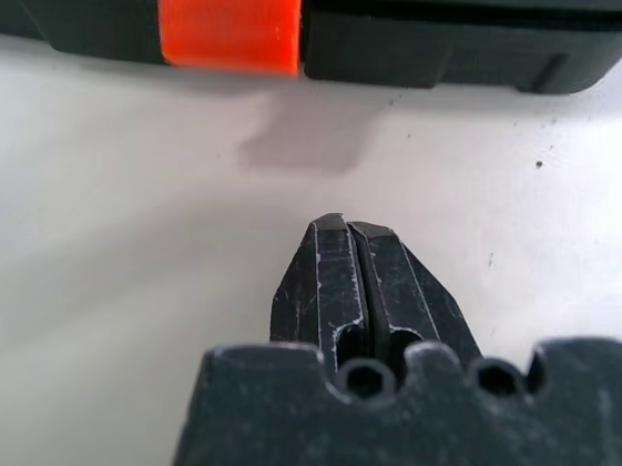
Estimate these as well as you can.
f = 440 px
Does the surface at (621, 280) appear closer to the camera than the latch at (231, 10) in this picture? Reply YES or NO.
NO
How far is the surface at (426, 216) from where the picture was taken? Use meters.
about 0.116 meters
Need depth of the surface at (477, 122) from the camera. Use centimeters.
about 12.4 centimeters
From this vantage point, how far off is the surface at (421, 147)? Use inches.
about 4.8 inches
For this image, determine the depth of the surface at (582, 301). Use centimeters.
about 10.8 centimeters
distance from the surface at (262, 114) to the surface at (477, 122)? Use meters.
about 0.062 meters
